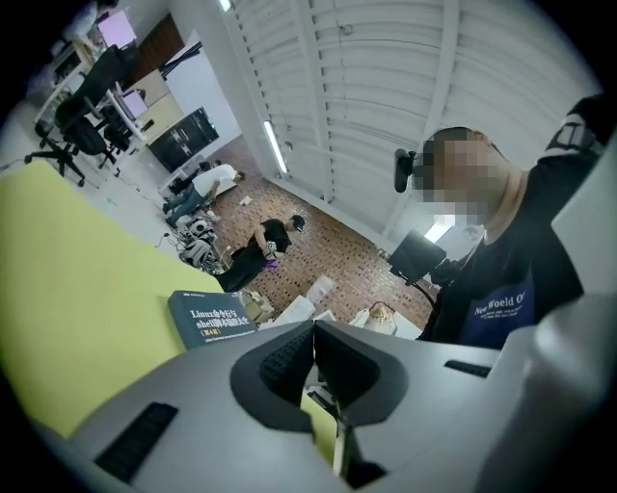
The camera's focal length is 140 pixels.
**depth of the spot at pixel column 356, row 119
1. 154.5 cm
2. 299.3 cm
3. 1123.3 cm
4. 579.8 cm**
1.

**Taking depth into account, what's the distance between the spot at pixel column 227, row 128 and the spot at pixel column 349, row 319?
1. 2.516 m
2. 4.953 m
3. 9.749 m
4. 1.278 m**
3.

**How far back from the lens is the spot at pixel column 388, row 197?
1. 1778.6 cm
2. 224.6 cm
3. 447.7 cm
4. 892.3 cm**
2.

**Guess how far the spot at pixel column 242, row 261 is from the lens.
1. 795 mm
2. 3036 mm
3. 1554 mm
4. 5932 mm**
3.

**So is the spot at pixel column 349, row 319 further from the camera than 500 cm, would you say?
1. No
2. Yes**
1.

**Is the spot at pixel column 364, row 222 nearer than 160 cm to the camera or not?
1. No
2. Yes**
1.

